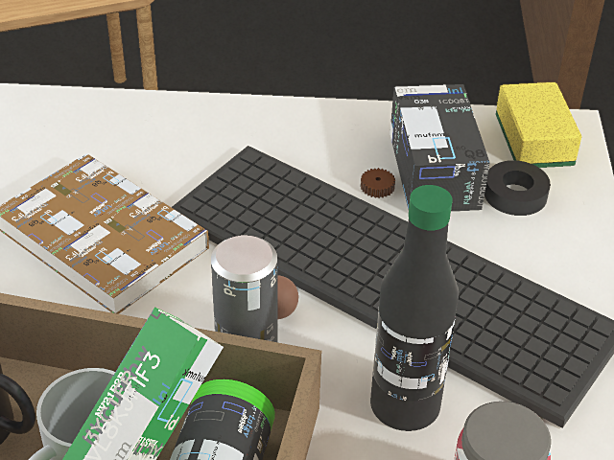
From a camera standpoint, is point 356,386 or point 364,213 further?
point 364,213

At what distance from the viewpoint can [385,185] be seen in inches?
44.81

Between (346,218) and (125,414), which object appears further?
(346,218)

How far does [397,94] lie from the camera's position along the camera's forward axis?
1.165m

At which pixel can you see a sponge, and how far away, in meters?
[538, 125], 1.169 meters

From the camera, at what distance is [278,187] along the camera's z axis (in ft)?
3.686

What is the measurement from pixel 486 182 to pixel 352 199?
0.139m

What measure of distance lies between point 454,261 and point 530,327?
102 millimetres

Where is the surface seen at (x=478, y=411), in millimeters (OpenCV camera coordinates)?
(126, 133, 816)

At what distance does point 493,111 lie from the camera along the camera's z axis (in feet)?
4.109

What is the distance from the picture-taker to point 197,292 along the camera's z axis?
3.402 feet

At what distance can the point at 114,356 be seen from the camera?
0.935m

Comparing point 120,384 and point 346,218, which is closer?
point 120,384

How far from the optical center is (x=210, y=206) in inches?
43.47

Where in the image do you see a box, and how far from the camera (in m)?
(439, 143), 1.106 m

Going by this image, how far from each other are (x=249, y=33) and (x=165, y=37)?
21.6 centimetres

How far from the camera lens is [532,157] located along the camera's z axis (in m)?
1.168

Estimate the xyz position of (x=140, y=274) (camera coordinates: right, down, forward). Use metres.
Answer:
(-0.153, 0.041, 1.019)

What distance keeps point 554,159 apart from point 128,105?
0.472 meters
